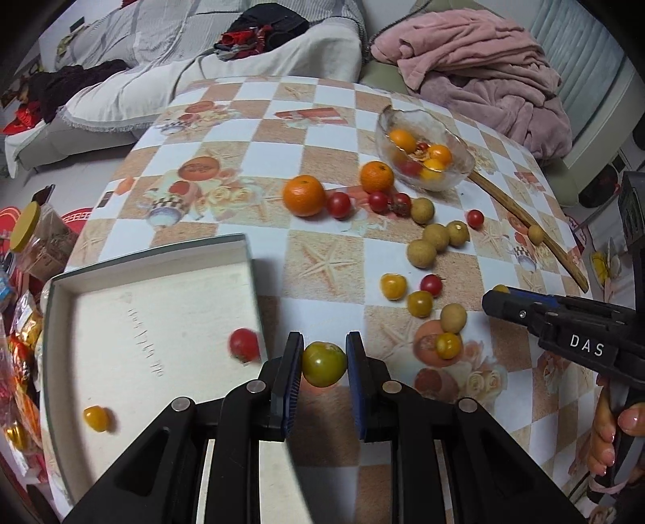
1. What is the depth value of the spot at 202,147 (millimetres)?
252
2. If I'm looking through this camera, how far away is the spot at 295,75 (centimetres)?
55.4
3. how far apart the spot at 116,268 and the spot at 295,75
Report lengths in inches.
28.1
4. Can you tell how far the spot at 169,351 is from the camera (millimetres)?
152
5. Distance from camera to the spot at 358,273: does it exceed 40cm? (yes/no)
No.
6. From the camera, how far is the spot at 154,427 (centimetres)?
5.2
